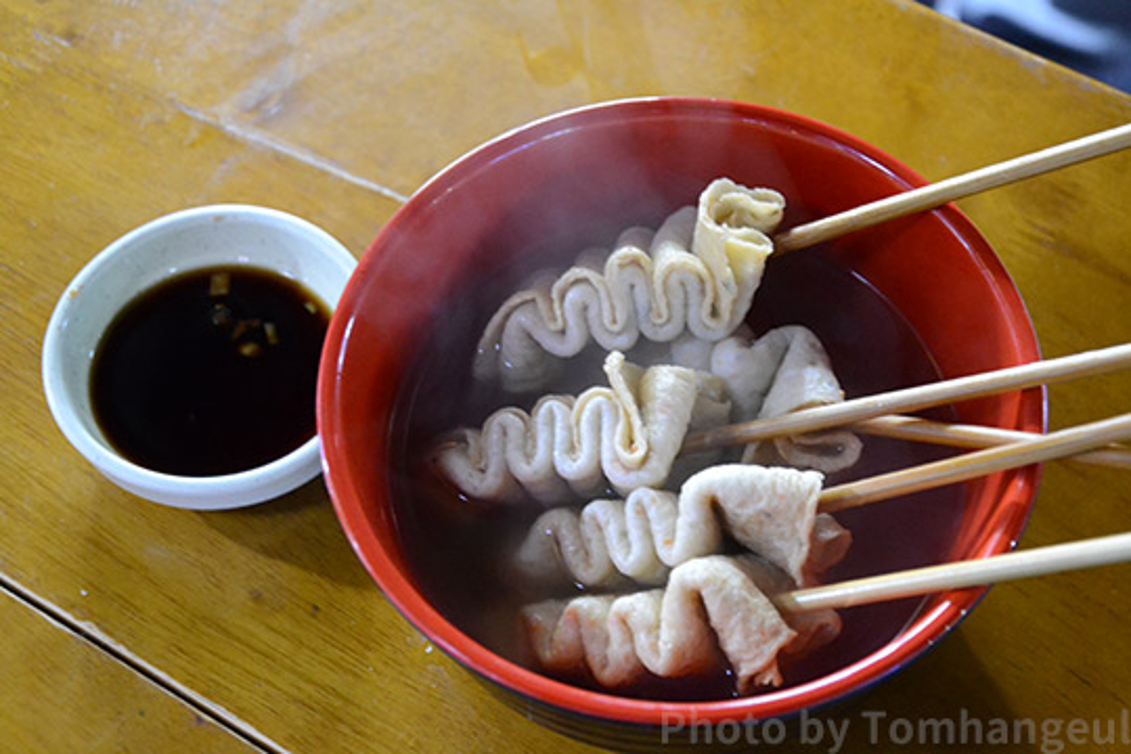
Looking through the camera, the bowl rim @ column 612, row 700 is about 33.0 cm away.
The physical width of the white ceramic bowl @ column 151, row 269 comes out to 9.0 cm.
The breadth of the bowl rim @ column 612, row 700 is about 16.2 cm.
From where the picture was taken, the white ceramic bowl @ column 151, row 269 is about 45.5 cm away.
